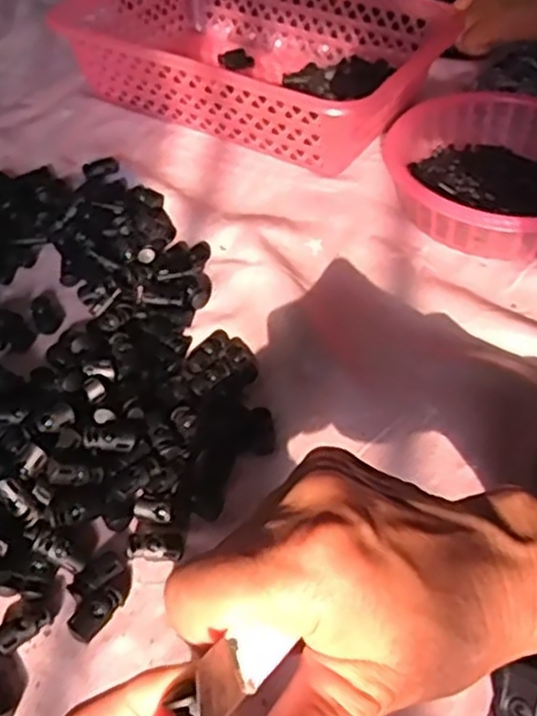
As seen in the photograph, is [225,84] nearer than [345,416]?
No

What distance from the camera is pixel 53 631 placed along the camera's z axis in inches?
13.23

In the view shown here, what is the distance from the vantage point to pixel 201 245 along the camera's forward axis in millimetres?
517

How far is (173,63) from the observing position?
22.55 inches

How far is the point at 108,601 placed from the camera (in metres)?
0.340

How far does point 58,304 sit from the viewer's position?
48.7 cm

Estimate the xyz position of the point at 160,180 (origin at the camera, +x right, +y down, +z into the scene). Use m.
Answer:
(-0.083, -0.137, 0.577)

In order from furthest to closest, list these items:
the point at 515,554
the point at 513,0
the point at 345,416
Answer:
the point at 513,0
the point at 345,416
the point at 515,554

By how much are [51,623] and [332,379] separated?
20.5cm

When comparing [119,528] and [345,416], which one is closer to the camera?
[119,528]

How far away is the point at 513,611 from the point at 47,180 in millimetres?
474

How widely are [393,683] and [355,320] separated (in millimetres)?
294

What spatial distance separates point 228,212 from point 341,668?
0.397 metres

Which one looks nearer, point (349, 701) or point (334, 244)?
point (349, 701)

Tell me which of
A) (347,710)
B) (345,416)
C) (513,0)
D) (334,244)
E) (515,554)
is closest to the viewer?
(347,710)

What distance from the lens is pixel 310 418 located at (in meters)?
0.419

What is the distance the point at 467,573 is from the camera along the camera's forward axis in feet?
0.742

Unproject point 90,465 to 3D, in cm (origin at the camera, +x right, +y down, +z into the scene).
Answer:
(-9.2, 5.6, 37.7)

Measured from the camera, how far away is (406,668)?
0.208 meters

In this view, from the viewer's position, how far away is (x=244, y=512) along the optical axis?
1.259 ft

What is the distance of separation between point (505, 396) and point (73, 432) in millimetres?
248

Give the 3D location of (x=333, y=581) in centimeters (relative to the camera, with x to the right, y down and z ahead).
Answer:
(1.8, 6.2, 19.9)

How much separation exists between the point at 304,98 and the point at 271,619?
16.35 inches
